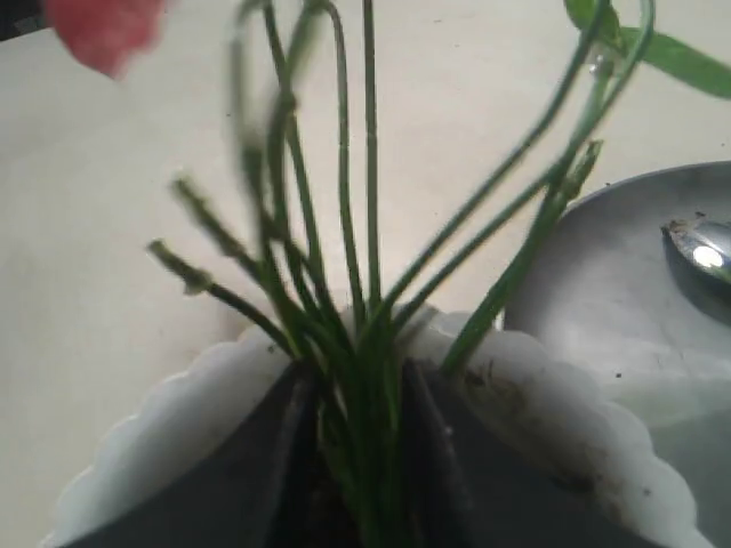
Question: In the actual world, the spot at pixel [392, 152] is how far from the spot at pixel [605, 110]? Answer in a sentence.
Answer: My estimate is 0.142 metres.

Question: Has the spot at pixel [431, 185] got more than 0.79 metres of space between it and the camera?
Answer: Nope.

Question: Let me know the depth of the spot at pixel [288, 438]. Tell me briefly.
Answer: Depth: 0.085 metres.

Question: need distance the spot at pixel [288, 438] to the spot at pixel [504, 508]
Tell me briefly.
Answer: Straight line: 0.033 metres.

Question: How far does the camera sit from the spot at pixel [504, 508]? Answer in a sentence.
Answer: The camera is 0.067 metres from the spot at pixel [504, 508].

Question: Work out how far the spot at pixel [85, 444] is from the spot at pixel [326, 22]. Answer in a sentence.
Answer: My estimate is 0.489 metres.

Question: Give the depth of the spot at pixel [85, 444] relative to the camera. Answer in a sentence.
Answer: I'd estimate 0.230 metres.

